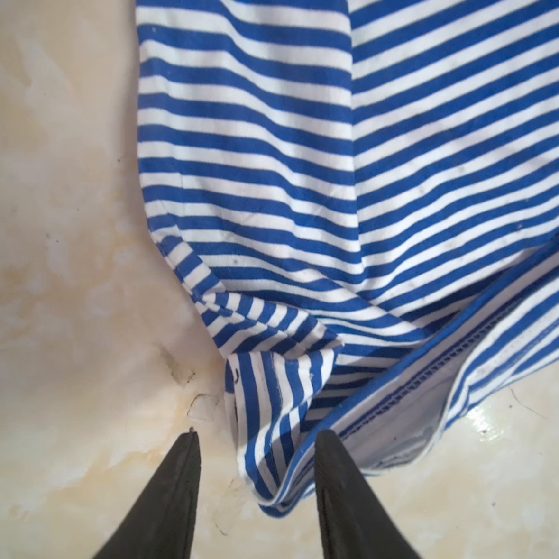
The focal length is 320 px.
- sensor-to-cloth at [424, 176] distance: 0.124 m
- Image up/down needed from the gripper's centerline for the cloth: up
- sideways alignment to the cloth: right: 0.069 m
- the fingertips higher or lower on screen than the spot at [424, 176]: lower
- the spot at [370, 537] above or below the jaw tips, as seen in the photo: below
